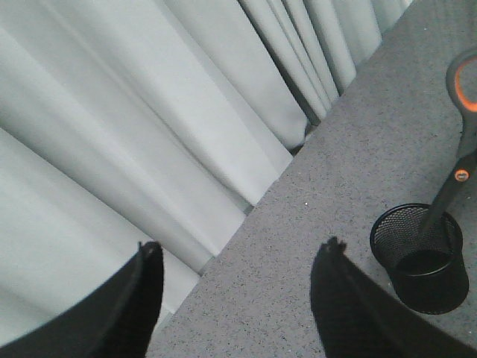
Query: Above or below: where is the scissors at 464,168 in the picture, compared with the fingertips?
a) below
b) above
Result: b) above
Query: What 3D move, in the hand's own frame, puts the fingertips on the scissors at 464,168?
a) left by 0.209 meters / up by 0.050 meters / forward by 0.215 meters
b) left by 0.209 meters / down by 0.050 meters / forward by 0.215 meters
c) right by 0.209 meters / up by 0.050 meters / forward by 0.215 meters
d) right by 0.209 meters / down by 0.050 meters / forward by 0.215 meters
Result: d) right by 0.209 meters / down by 0.050 meters / forward by 0.215 meters
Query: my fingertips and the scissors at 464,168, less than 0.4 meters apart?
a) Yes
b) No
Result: a) Yes
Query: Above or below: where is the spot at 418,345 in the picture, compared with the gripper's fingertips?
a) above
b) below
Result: b) below
